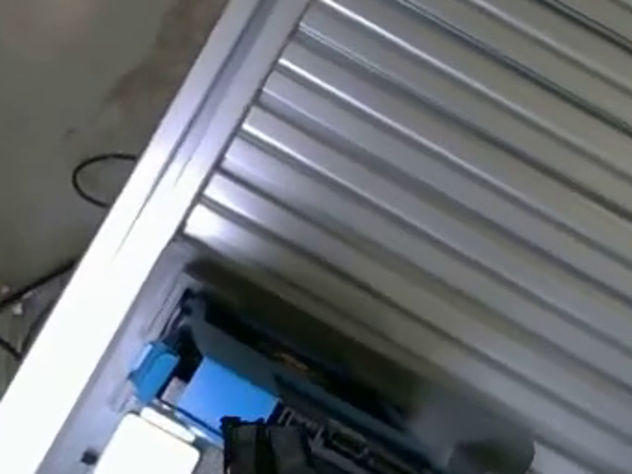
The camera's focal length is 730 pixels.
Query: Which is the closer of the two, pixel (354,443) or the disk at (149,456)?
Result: pixel (354,443)
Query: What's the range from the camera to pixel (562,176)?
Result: around 40.3 centimetres
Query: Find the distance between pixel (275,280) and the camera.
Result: around 38.4 centimetres
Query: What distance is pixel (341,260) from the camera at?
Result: around 38.9 centimetres
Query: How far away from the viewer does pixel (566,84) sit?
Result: around 40.1 centimetres
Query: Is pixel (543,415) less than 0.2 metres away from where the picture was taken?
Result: no
